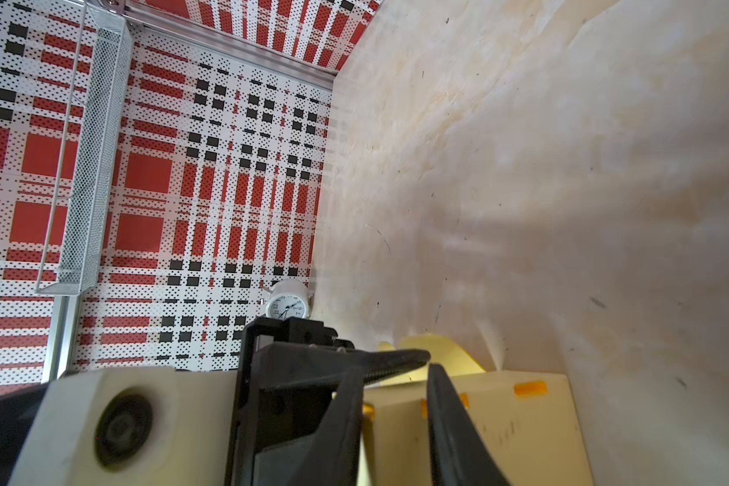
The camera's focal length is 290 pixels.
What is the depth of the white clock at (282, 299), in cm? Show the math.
Real span ≈ 7.9 cm
Edge pixels: (266, 300), (308, 298)
Span in the image = √((308 - 266)² + (300 - 298)²) = 42 px
Depth = focal length · real span / span in the image = 290 · 7.9 / 42 = 54.5 cm
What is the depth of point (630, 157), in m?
0.12
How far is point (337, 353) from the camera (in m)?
0.14
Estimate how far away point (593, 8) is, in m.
0.15
